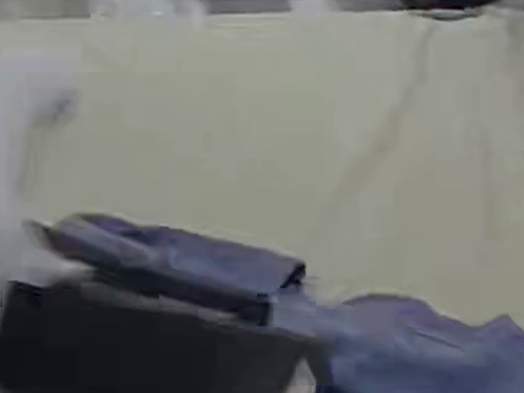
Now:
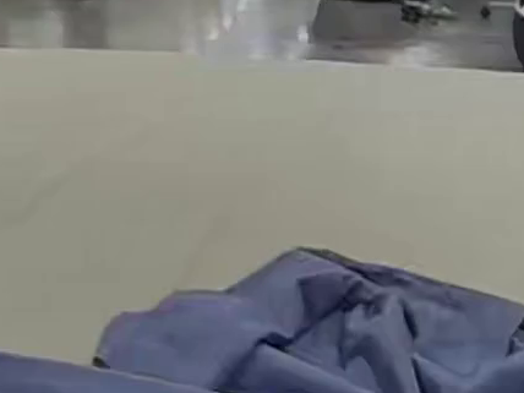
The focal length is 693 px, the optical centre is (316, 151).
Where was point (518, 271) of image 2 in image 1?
[300, 222]
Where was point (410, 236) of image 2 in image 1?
[199, 194]
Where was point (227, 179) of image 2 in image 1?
[32, 150]
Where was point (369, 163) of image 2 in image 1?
[177, 120]
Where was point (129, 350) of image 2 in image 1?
out of view
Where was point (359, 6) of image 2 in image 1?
out of view
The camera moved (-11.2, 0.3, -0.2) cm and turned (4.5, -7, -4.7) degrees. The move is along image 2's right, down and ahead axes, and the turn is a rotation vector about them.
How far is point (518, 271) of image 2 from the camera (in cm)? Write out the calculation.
Match in image 1: (300, 222)
Lens distortion: too large to triangulate
Estimated depth ≈ 53.0 cm
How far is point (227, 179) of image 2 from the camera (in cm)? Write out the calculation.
Match in image 1: (32, 150)
Lens distortion: too large to triangulate
Estimated depth ≈ 67.8 cm
